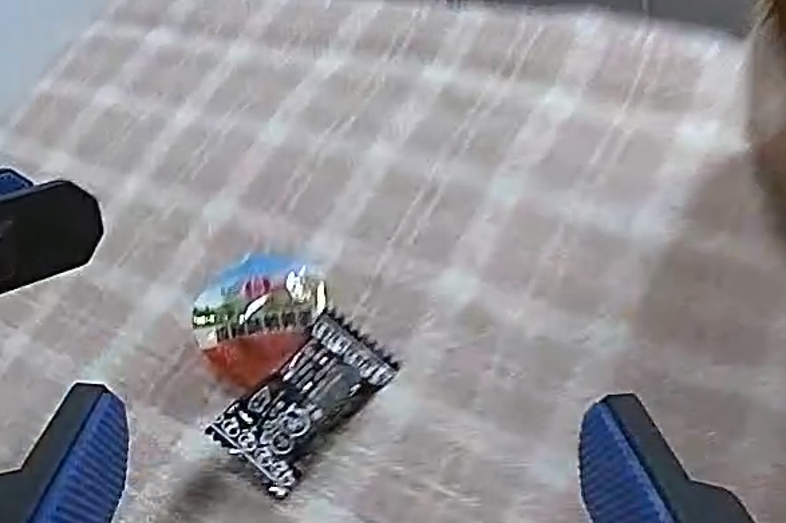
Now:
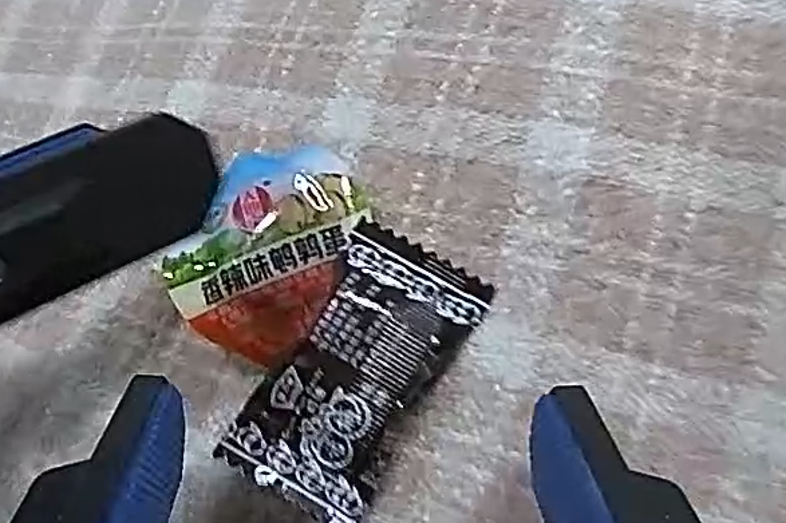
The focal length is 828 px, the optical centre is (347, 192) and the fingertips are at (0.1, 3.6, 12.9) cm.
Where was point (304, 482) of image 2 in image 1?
[259, 459]
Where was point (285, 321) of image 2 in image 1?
[264, 361]
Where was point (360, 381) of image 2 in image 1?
[306, 402]
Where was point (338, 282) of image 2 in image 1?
[302, 343]
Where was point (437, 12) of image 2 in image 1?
[399, 188]
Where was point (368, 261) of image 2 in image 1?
[324, 334]
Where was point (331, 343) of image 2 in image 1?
[292, 377]
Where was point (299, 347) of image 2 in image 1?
[270, 377]
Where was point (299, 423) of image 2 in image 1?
[263, 422]
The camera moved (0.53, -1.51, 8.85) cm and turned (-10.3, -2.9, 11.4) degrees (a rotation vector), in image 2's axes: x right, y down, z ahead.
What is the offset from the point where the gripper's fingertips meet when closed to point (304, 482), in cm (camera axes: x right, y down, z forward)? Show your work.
Same point in image 1: (259, 459)
Lens distortion: small
With the camera's turn undone = (259, 459) rotated by (10.3, 2.9, -11.4) degrees = (341, 310)
Shift in y = 310 - 482 = -172 px
Pixels from centre = 310 - 192 = 118 px
Depth = (focal length * move down - pixels from centre * move ahead) / shift = (828 * (-1.51) - 118 * 8.85) / (-172) = (-1250.28 - 1044.3) / (-172) = -2294.58 / (-172) = 13.3 cm
Right of the camera ~ -0.7 cm
Down from the camera ~ 4.9 cm
Offset = (right, down, depth) - fingertips = (-0.7, 4.9, 13.3) - (0.1, 3.6, 12.9) = (-0.8, 1.3, 0.4) cm
Between the fingers? maybe
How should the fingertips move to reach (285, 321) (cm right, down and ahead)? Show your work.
Same point in image 1: (264, 361)
Lens distortion: small
With the camera's turn undone = (264, 361) rotated by (10.3, 2.9, -11.4) degrees = (327, 219)
Shift in y = 219 - 321 = -102 px
Pixels from centre = 219 - 192 = 27 px
Depth = (focal length * move down - pixels from centre * move ahead) / shift = (828 * (-1.51) - 27 * 8.85) / (-102) = (-1250.28 - 238.95) / (-102) = -1489.23 / (-102) = 14.6 cm
Right of the camera = (x - centre x) * depth / focal length = (285 - 347) * 14.6 / 828 = -1.1 cm
Down from the camera = (y - centre y) * depth / focal length = (321 - 192) * 14.6 / 828 = 2.3 cm
Offset = (right, down, depth) - fingertips = (-1.1, 2.3, 14.6) - (0.1, 3.6, 12.9) = (-1.2, -1.3, 1.7) cm
Between the fingers? no
